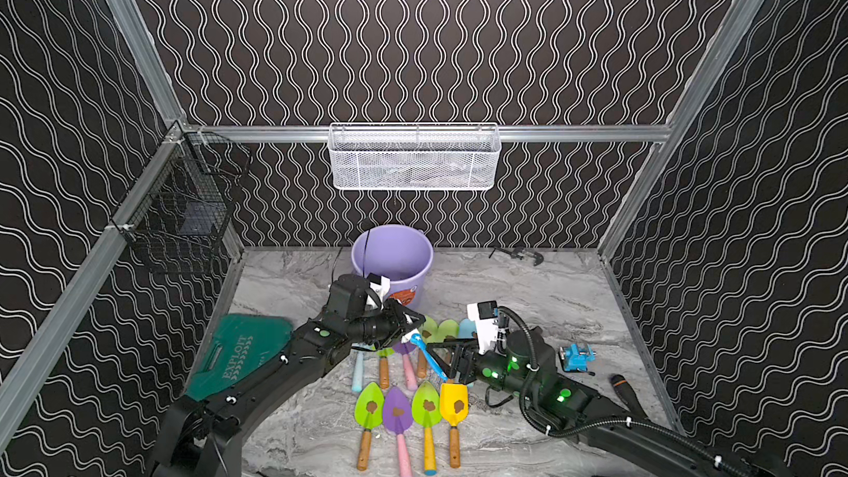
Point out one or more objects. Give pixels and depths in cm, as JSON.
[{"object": "lime front trowel wooden handle", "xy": [370, 406], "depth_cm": 90.5}, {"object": "lime front trowel yellow handle", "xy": [426, 404], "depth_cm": 90.7}, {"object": "green plastic tool case", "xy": [239, 336], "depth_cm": 96.9}, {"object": "small blue clamp tool", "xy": [577, 355], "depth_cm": 92.8}, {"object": "black orange screwdriver handle", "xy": [621, 390], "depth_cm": 90.9}]
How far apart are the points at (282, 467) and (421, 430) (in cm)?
30.9
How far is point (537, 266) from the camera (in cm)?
117.7
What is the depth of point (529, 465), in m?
0.834
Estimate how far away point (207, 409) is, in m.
0.455
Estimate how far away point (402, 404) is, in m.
0.907
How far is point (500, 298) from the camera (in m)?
1.111
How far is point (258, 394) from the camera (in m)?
0.493
